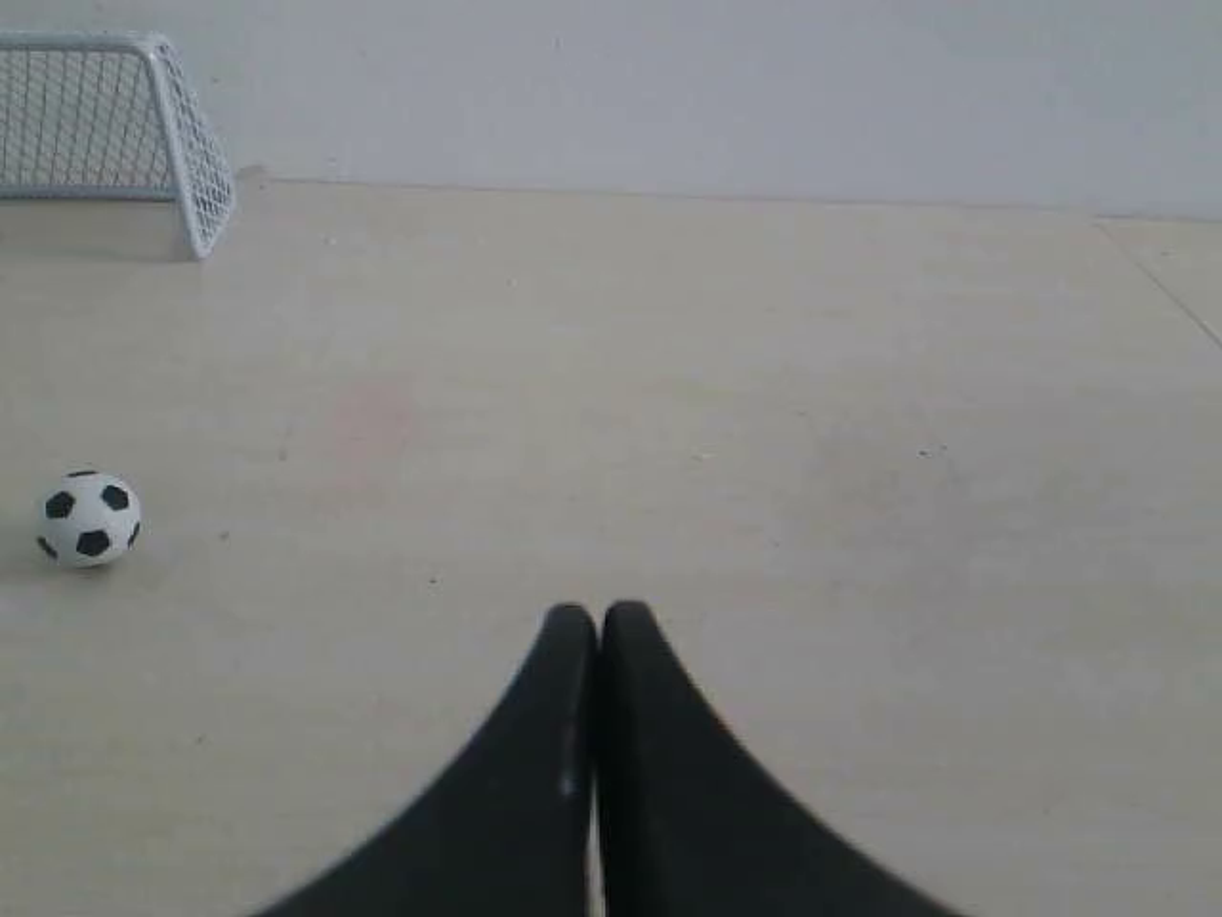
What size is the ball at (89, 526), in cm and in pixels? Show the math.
Real size ≈ 3.7 cm
Edge pixels: (81, 568), (100, 472)
Size in pixels = √((100 - 81)² + (568 - 472)²) = 98 px
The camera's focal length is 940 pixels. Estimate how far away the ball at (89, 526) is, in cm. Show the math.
Distance from the camera = focal length × real size / size in pixels = 940 × 3.7 / 98 = 35.5 cm
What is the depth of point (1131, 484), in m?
0.424
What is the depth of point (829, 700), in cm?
32.2
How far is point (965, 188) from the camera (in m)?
0.656
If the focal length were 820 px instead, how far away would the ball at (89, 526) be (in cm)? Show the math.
Distance from the camera = focal length × real size / size in pixels = 820 × 3.7 / 98 = 31.0 cm
